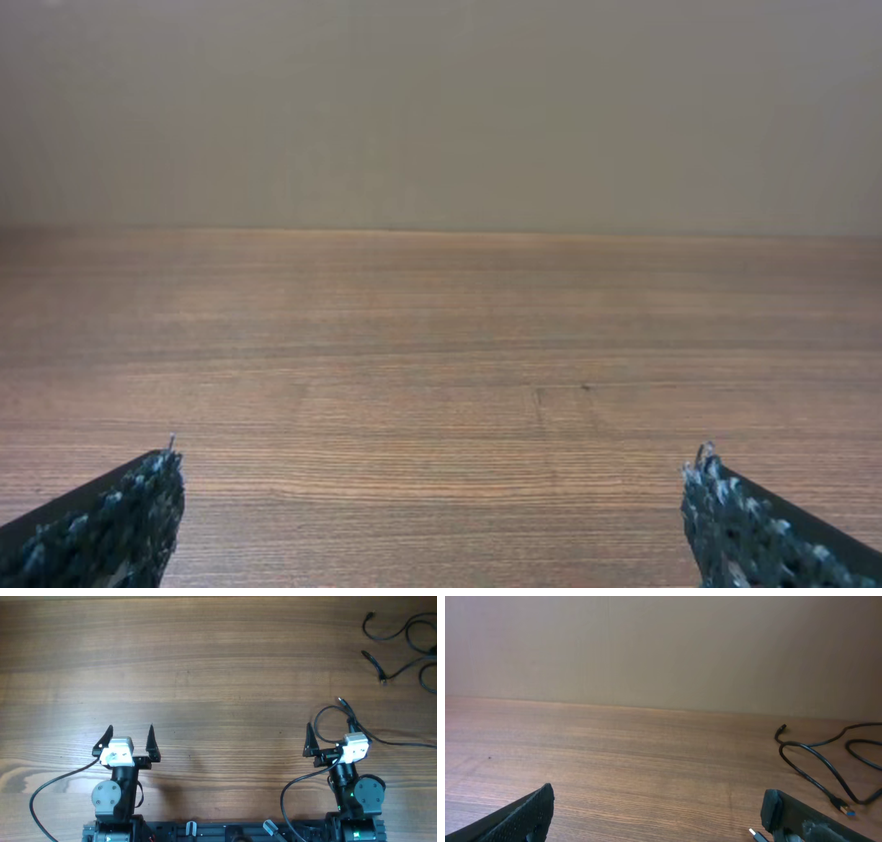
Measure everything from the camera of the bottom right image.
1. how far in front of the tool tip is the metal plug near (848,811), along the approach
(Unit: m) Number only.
0.158
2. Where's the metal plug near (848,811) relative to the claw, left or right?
right
